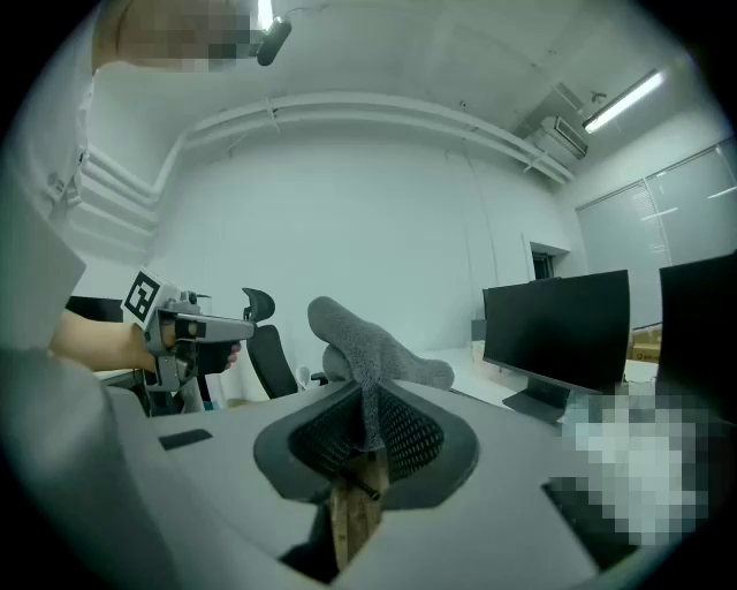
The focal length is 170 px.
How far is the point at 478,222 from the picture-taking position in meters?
1.498

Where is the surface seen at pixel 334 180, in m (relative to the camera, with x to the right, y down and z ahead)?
(-0.318, -1.006, 1.389)

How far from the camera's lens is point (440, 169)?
152.1 cm

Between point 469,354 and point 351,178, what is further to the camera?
point 351,178

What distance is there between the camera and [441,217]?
1462mm

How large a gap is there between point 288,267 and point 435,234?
1264mm

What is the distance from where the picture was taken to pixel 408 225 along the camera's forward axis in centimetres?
142.1

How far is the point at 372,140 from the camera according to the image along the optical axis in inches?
58.39

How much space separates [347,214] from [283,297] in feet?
2.752

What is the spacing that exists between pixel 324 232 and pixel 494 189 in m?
1.938

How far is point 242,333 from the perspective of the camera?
20.2 cm

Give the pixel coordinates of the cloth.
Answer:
(366, 342)

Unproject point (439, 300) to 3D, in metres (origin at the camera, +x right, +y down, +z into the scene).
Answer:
(0.574, 0.062, 1.388)

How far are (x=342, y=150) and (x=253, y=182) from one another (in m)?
0.906

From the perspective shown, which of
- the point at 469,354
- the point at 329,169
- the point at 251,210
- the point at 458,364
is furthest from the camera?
the point at 329,169

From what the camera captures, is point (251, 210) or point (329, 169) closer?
point (251, 210)

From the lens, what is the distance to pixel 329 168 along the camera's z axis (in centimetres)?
139.4

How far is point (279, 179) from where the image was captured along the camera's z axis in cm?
132.6
